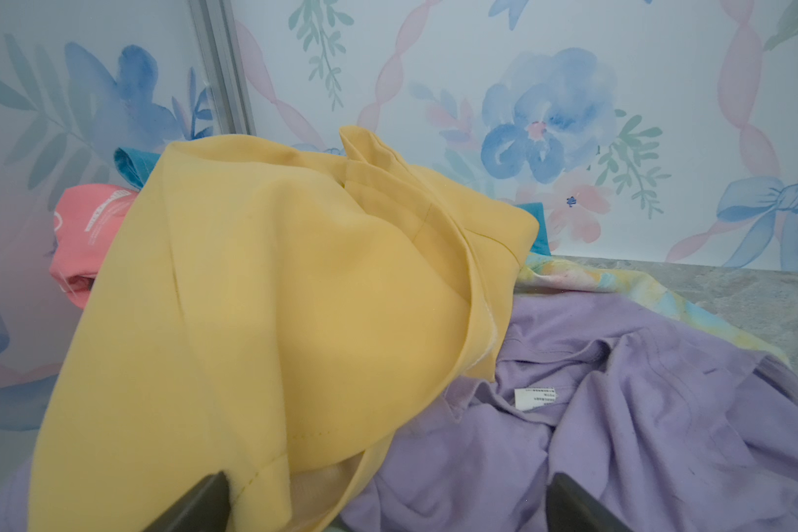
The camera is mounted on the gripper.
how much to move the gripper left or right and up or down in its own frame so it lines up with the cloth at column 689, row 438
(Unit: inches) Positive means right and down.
+6.8, +2.3
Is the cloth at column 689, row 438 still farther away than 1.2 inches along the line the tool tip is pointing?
yes
